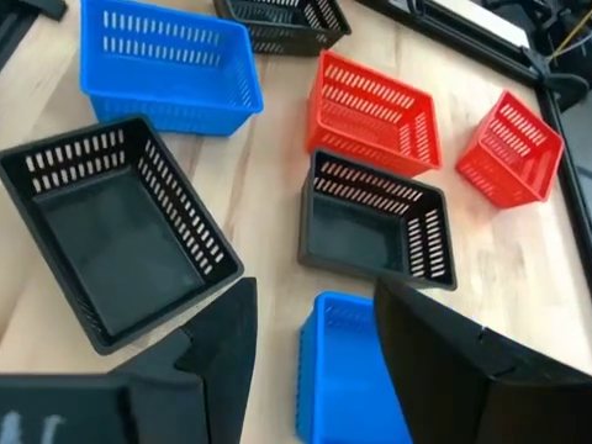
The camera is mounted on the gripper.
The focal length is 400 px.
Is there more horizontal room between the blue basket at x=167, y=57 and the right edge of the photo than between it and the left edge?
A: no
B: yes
B: yes

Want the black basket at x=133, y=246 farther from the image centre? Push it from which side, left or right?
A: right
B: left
A: right

